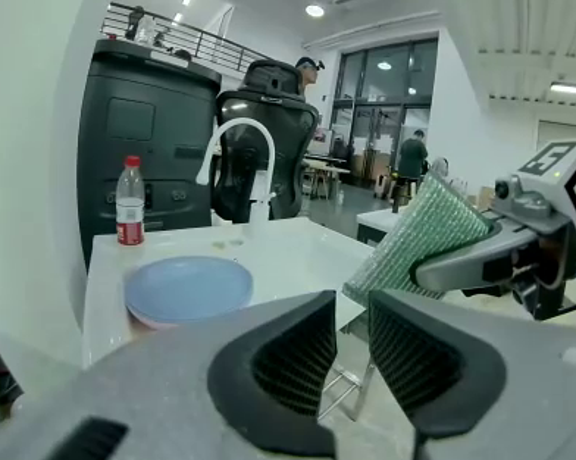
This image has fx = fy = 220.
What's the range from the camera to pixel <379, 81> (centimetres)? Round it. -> 480 cm
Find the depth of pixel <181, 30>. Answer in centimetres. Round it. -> 417 cm
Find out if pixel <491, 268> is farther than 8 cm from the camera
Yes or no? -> Yes
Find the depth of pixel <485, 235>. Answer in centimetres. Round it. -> 14 cm
